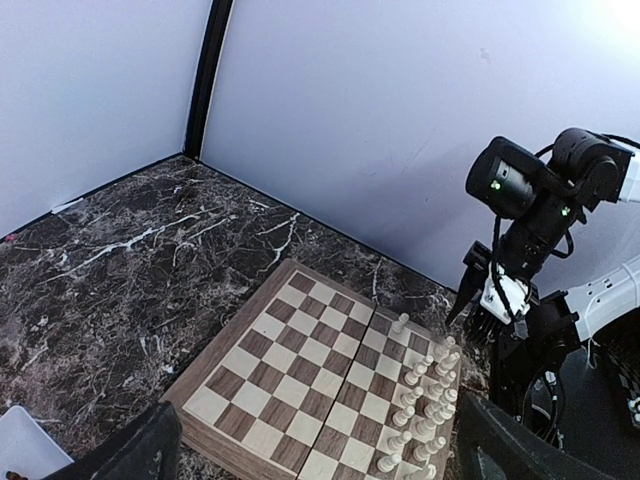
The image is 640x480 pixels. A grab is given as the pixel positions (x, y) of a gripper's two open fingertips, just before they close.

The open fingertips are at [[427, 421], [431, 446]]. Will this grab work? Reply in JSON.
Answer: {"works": false, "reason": "finger_hits_object"}

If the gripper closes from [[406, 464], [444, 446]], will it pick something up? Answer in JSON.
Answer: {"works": true}

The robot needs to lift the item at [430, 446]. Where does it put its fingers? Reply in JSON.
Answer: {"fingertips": [[422, 438], [425, 464]]}

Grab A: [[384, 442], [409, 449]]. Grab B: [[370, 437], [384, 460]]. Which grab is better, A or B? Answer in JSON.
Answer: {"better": "A", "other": "misses"}

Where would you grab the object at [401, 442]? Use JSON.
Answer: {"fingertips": [[396, 431], [396, 454]]}

